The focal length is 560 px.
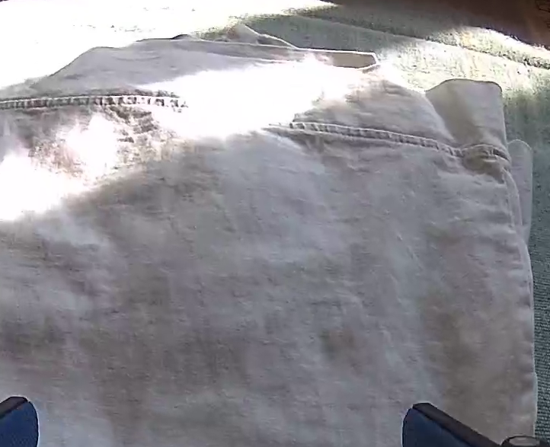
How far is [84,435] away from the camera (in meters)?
0.166

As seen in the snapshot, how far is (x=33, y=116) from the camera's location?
269 millimetres

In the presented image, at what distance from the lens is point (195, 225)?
22.1cm

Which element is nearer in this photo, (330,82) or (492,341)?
(492,341)

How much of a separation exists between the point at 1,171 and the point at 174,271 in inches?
4.16

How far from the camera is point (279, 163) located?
0.245m

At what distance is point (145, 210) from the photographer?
8.88 inches

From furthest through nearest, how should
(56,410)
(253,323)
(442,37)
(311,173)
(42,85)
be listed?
(442,37), (42,85), (311,173), (253,323), (56,410)

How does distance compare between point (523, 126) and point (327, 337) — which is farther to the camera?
point (523, 126)

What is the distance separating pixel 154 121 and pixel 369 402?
0.159 metres

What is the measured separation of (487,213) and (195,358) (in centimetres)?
13.7

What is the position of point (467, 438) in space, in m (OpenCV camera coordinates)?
(0.040, 0.043, 0.105)

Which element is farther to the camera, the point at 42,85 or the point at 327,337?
the point at 42,85

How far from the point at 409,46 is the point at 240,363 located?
0.242 m

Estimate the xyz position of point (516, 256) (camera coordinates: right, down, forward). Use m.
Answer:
(0.101, 0.012, 0.221)

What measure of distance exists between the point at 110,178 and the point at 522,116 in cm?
22.7

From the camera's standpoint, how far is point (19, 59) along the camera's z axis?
12.62 inches

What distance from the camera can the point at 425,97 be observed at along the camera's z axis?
11.33 inches

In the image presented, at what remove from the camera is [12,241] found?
0.212 metres

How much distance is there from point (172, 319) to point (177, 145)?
0.291ft

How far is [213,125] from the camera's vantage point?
0.258 metres

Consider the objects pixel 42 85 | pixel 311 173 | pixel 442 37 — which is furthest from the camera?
pixel 442 37

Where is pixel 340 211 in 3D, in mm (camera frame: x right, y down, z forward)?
(27, -5, 232)
